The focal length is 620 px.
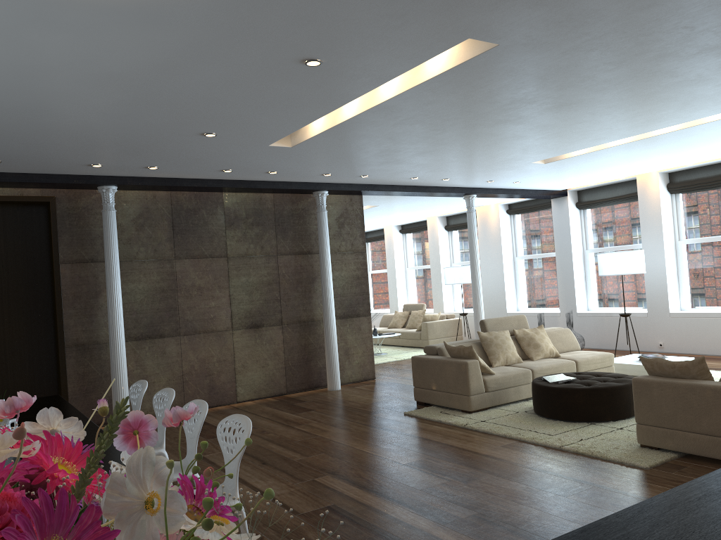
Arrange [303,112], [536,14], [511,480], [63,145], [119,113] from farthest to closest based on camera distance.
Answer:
1. [63,145]
2. [303,112]
3. [119,113]
4. [511,480]
5. [536,14]

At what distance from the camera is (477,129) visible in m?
6.34

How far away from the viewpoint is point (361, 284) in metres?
9.72

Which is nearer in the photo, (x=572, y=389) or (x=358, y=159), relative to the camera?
(x=572, y=389)

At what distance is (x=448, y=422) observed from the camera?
642cm

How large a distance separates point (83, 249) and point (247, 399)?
9.52ft

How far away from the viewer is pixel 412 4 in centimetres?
337

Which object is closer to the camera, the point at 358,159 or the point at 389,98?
the point at 389,98

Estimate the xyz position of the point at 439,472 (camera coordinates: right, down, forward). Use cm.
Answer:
(62, 158, 485)

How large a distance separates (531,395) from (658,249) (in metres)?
4.67

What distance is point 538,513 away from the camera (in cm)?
389

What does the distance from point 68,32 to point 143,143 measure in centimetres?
258

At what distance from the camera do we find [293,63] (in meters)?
4.13

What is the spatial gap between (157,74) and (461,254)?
11.5 meters

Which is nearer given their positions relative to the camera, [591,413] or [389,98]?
[389,98]

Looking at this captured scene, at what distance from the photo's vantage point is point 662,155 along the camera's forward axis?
8.73 metres

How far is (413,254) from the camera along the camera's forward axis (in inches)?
650

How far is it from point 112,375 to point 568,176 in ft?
24.2

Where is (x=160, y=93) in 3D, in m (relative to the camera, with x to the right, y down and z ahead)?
(-1.45, -1.29, 4.53)

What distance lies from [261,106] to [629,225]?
8.37 metres

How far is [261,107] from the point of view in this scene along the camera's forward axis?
506cm

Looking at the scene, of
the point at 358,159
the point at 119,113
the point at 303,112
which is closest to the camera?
the point at 119,113

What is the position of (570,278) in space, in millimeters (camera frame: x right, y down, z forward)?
(4002, 168, 11890)
